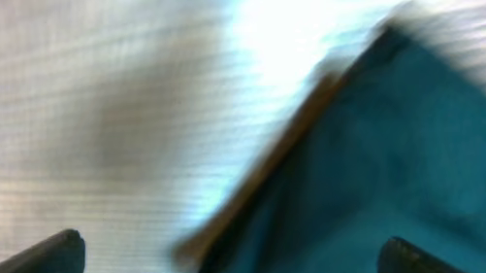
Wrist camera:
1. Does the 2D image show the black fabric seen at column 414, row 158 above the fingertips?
yes
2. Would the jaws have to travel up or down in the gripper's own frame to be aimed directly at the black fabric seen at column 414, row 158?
down
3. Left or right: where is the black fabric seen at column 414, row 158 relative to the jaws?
right
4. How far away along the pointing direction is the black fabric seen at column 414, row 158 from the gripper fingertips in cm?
8.9
